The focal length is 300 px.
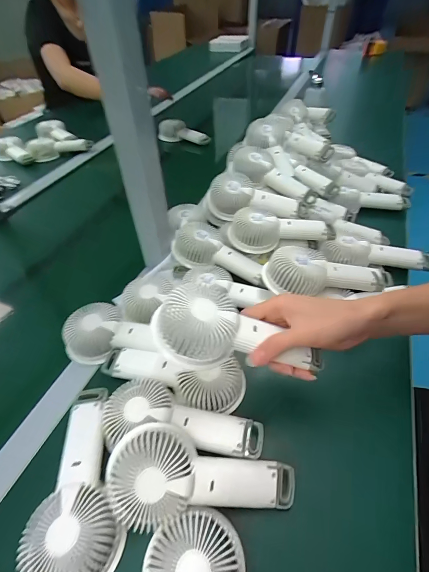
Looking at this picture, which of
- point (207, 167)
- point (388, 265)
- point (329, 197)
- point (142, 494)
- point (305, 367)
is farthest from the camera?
point (207, 167)

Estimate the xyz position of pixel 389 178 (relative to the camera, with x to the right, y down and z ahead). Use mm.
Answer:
(397, -244, 677)

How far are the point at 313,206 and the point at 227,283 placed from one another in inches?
9.52

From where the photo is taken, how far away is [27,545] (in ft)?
0.86

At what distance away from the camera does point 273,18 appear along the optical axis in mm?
2111

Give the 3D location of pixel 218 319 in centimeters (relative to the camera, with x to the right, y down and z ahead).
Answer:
(0.4, 3.3, 29.6)

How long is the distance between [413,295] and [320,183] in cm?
36.7

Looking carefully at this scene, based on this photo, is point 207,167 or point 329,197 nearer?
point 329,197

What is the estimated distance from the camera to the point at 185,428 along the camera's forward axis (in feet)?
1.08

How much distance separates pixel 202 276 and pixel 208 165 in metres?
0.62

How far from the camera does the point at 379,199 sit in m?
0.63

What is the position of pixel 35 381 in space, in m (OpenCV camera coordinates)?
(-0.539, 0.287, 0.896)

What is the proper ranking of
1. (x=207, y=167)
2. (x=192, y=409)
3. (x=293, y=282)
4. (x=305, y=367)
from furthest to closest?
1. (x=207, y=167)
2. (x=293, y=282)
3. (x=192, y=409)
4. (x=305, y=367)

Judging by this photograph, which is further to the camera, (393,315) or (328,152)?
(328,152)

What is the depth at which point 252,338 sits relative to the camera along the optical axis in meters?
0.30

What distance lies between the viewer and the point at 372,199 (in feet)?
2.06

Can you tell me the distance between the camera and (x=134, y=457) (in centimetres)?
28.1

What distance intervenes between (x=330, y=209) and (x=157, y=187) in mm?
344

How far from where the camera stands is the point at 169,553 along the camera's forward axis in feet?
0.83

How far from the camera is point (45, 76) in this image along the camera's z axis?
1.14 metres

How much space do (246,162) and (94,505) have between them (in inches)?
22.41

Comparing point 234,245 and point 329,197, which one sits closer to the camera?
point 234,245

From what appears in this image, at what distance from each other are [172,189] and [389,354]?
793mm
